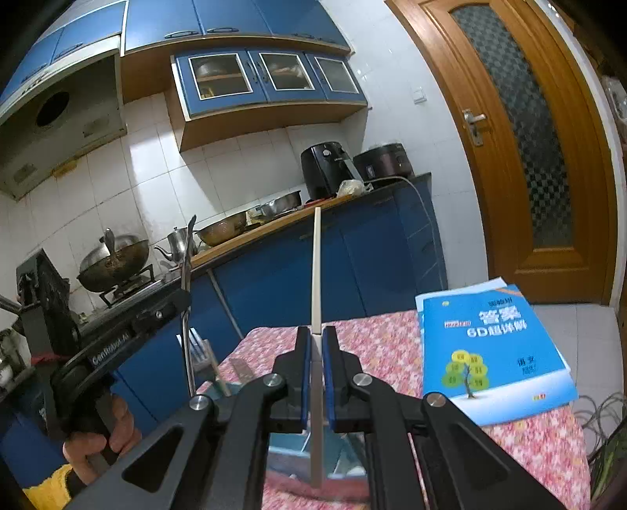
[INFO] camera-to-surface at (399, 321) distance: 41 cm.
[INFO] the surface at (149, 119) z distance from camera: 81 cm.
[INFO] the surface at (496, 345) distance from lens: 24 cm.
